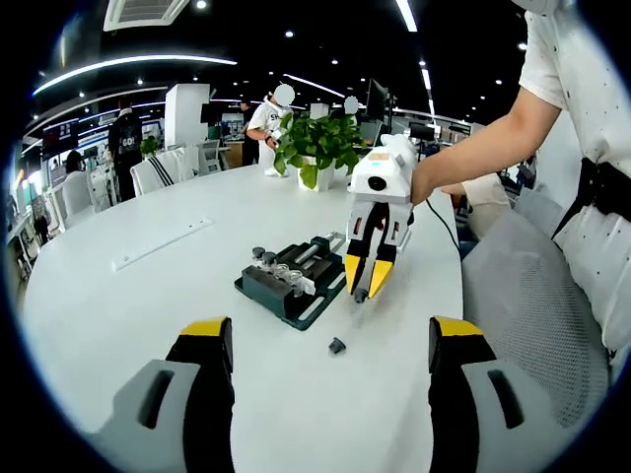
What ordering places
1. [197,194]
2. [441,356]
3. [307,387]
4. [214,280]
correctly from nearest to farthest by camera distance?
[441,356] → [307,387] → [214,280] → [197,194]

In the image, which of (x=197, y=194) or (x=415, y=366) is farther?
(x=197, y=194)

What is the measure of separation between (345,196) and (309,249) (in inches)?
17.94

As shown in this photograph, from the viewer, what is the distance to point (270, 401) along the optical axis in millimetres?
150

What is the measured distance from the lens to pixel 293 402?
0.501ft

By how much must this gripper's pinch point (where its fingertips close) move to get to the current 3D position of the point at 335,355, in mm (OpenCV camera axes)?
(8, 84, 95)

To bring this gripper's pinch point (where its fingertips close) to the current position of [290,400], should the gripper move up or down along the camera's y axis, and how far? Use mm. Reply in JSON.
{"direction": "down", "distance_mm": 110}

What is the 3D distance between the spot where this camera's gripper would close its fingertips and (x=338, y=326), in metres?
0.150

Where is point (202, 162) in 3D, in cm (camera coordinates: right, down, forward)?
(-71.8, -40.7, 101.3)

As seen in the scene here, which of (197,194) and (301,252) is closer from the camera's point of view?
(301,252)

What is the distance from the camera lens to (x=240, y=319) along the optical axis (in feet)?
0.795

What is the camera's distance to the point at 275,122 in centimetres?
142.6

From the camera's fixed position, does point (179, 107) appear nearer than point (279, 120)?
No

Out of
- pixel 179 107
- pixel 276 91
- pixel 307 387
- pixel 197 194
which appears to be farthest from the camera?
pixel 179 107

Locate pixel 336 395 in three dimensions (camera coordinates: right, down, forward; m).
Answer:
(0.011, 0.167, 0.163)

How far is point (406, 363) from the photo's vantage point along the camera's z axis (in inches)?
7.78

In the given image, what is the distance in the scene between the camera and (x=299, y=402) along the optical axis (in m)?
0.153

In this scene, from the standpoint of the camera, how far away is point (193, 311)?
0.236m

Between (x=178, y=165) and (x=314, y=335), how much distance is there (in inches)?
43.21

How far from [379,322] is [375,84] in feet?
6.389

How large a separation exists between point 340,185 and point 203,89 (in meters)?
5.816

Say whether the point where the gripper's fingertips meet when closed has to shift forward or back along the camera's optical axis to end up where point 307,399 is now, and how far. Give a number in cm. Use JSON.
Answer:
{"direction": "forward", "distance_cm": 4.2}

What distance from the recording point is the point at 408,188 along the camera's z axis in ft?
0.809

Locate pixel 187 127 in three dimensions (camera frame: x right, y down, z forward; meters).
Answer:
(-3.596, -2.717, 4.045)

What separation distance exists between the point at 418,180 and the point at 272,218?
1.241 ft

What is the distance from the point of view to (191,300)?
0.837 feet

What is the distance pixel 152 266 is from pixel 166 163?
32.05 inches
